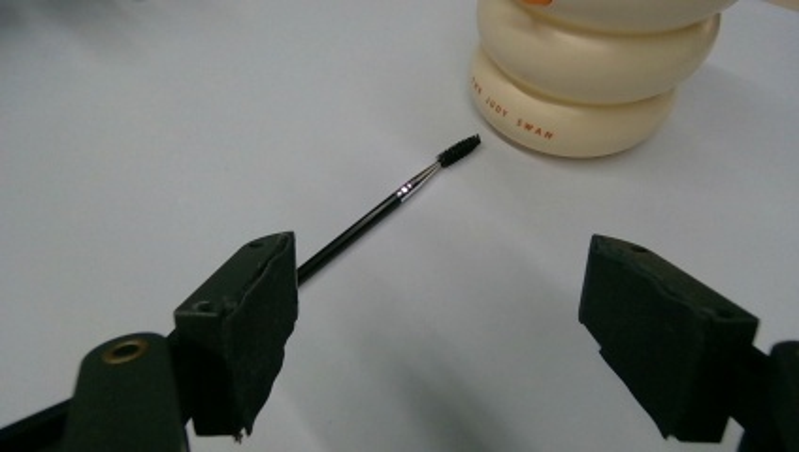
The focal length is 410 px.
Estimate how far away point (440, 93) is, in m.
0.235
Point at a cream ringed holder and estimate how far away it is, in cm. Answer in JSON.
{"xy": [590, 89], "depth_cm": 16.2}
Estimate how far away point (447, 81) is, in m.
0.240
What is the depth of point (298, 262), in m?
0.176
